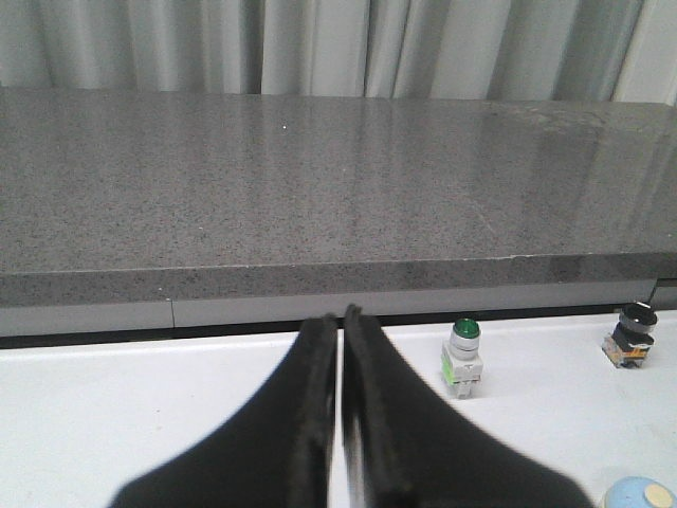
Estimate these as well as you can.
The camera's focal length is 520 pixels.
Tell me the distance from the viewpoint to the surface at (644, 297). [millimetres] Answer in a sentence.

The surface at (644, 297) is at a depth of 655 millimetres.

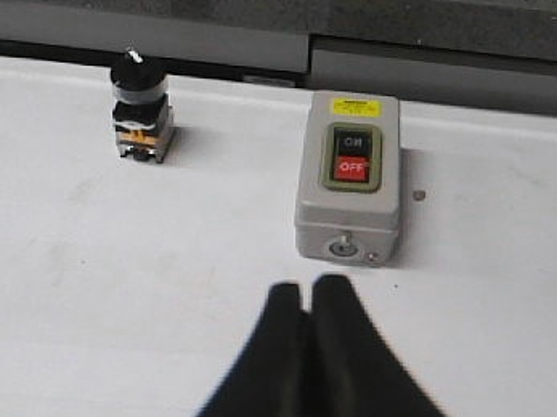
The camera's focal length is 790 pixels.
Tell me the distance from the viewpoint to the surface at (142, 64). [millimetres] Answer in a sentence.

The surface at (142, 64) is at a depth of 482 millimetres.

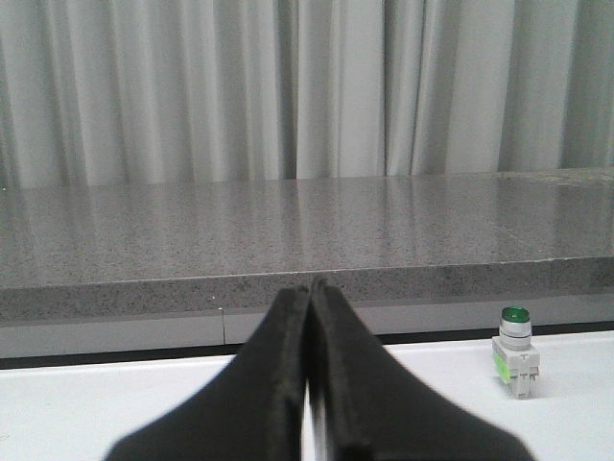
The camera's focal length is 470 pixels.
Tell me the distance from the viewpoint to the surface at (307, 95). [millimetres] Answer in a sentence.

The surface at (307, 95) is at a depth of 1103 millimetres.

